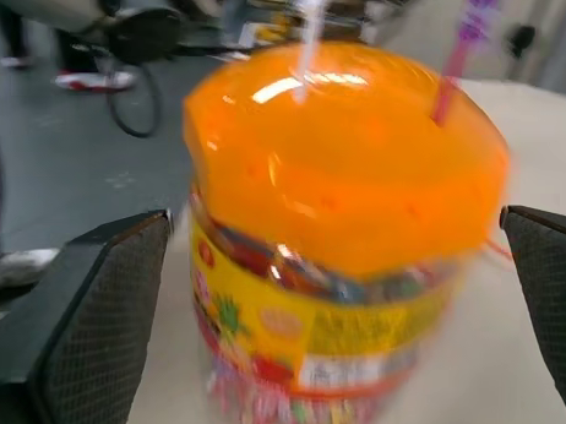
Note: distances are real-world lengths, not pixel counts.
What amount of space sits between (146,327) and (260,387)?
0.520 ft

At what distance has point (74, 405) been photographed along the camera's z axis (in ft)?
0.21

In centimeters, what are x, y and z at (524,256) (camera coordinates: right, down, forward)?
(4.8, 0.9, 9.4)

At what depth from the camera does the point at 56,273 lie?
2.88 inches

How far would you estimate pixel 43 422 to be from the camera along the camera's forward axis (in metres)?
0.06

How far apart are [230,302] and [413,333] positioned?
77mm

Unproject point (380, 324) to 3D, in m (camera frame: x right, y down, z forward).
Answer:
(0.038, 0.044, 0.189)

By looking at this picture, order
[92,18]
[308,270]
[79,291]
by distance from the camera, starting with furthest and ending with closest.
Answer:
[92,18] > [308,270] > [79,291]

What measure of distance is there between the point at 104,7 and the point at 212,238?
0.804ft

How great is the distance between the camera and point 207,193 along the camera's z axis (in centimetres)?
18.5

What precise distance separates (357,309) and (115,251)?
12.2 centimetres

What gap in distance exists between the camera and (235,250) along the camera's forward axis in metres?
0.19

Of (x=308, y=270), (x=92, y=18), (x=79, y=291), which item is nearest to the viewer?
(x=79, y=291)

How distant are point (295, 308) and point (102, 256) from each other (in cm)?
11.9

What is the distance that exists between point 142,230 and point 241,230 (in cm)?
9.0

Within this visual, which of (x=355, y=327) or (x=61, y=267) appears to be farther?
(x=355, y=327)

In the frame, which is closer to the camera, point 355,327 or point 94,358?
point 94,358

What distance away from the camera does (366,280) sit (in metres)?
0.17

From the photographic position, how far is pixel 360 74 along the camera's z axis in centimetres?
19.0

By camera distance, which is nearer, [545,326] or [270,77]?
[545,326]

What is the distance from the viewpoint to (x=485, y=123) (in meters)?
0.19

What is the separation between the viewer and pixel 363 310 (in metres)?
0.18

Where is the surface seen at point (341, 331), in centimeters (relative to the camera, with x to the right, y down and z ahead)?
(2.3, 4.7, 19.1)
